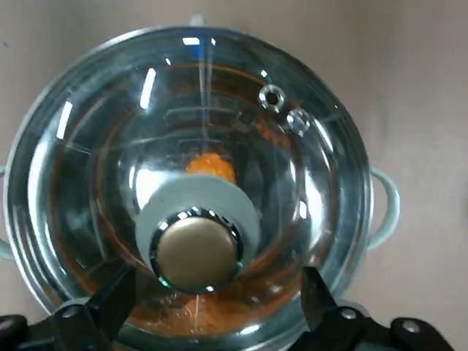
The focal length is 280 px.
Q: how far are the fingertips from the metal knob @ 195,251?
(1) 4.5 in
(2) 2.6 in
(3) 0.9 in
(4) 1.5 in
4
